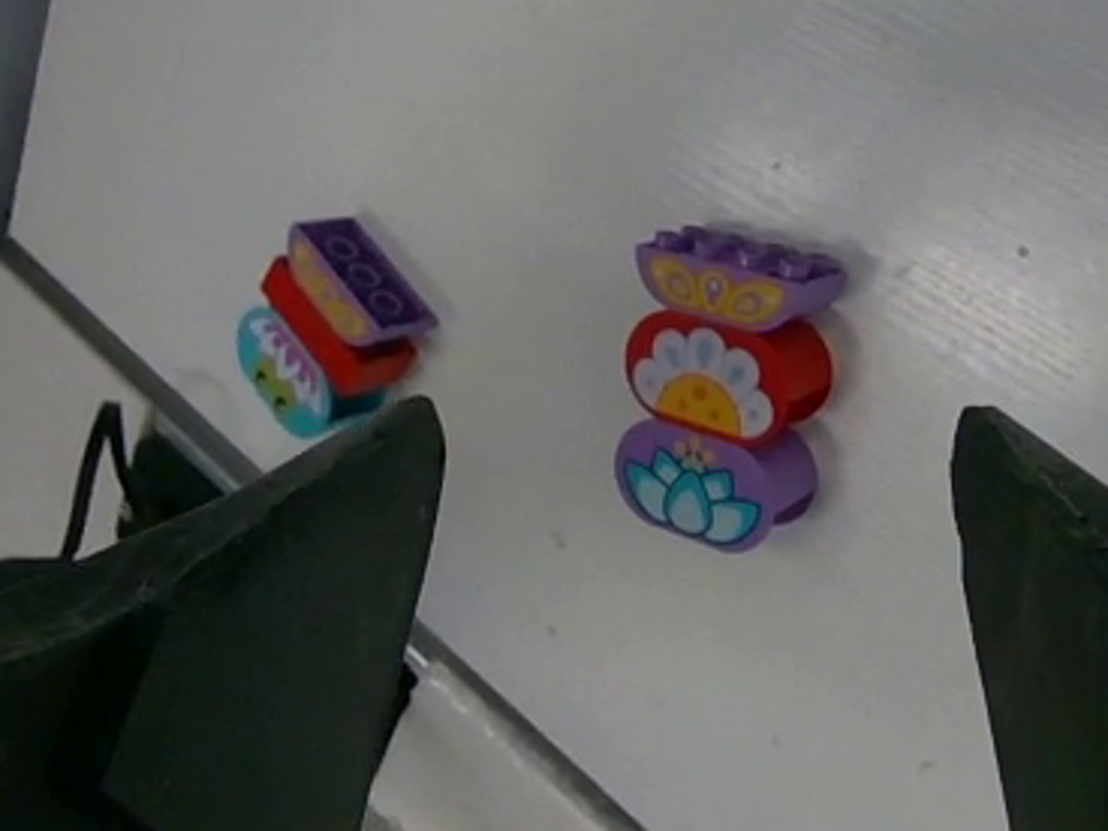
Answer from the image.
If only the right half of the picture were kept, would the purple studded plastic brick at <727, 278> be cropped out?
A: no B: yes

A

If the camera rolled a half turn around its lens axis, which side of the image would the purple studded plastic brick at <727, 278> be on, left or right?
A: right B: left

B

